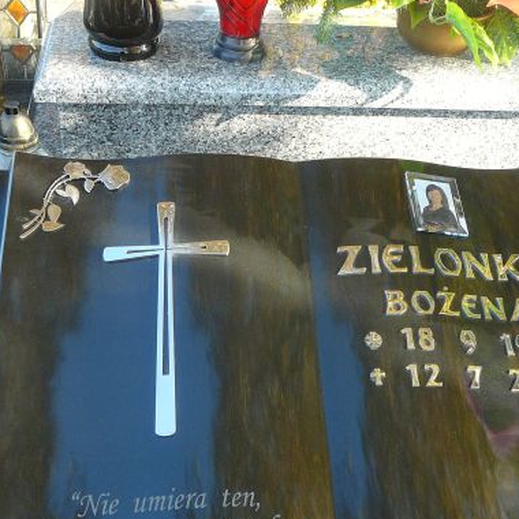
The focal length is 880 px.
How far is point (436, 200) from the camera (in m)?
1.522
